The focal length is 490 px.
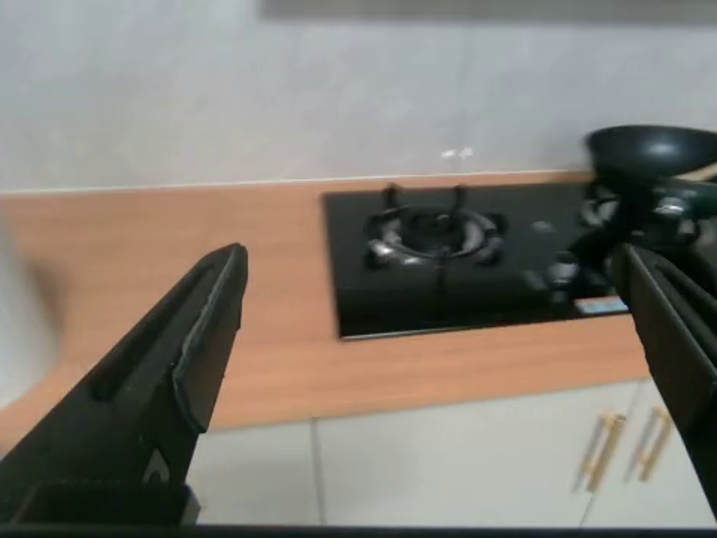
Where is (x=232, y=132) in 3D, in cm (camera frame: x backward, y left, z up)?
(-93.4, 23.6, 25.7)

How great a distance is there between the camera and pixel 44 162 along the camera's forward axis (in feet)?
3.077

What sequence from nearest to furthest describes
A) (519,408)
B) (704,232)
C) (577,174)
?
(519,408) < (704,232) < (577,174)

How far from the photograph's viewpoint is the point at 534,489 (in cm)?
70.7

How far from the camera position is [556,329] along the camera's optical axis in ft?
1.970

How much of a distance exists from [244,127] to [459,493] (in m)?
0.730

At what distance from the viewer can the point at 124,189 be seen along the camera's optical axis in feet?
3.204

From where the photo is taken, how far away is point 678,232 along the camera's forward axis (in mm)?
729

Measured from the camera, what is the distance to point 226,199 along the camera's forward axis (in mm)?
937

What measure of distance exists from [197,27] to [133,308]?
49.0 cm

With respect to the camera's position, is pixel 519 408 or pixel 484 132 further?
pixel 484 132

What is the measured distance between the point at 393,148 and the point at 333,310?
463mm

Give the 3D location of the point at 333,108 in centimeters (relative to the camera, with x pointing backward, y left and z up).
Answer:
(-92.6, 4.5, 30.4)

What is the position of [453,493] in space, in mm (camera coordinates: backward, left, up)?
(-665, -133, -314)

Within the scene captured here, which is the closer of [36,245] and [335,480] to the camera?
[335,480]

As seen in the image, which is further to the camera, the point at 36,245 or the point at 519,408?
the point at 36,245

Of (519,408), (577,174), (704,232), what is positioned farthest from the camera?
(577,174)

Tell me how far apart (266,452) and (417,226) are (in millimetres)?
413

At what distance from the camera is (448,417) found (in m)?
0.549

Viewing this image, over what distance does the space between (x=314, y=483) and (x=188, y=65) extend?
2.336 feet

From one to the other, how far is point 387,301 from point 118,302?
1.174 ft

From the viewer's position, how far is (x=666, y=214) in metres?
0.681

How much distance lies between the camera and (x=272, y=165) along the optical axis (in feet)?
3.214
